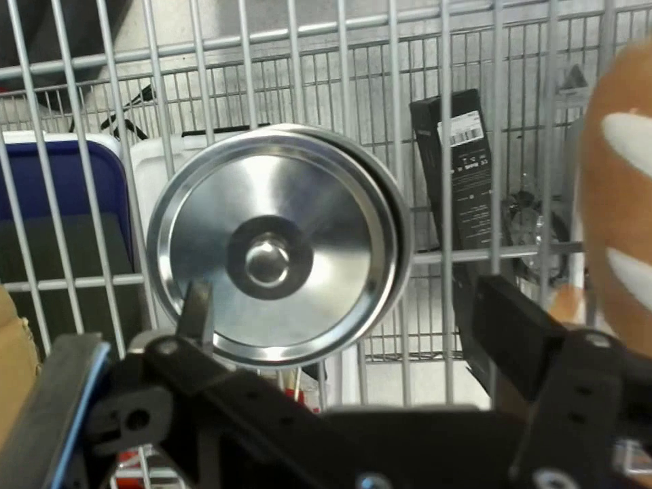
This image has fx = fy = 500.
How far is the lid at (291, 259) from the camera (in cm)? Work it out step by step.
Physical size ≈ 10.5 cm
Edges: (180, 171), (372, 323)
Size in the image = √((372 - 180)² + (323 - 171)²) = 245 px
Distance = focal length × physical size / size in the image = 500 × 10.5 / 245 = 21.4 cm
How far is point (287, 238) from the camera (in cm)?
21.3
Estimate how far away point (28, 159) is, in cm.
66.8
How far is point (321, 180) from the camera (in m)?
0.207
